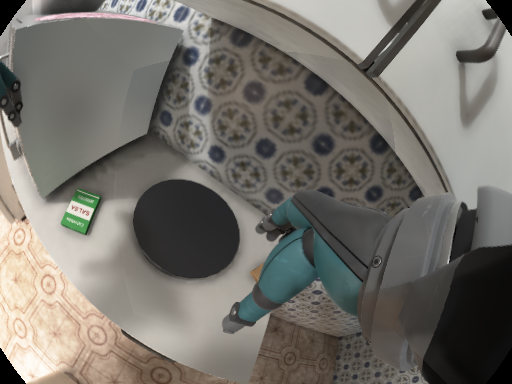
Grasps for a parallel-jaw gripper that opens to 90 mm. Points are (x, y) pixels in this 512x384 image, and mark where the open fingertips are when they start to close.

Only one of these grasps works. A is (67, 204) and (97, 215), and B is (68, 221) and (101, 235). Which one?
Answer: A

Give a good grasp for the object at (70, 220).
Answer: [[66, 204], [97, 216]]

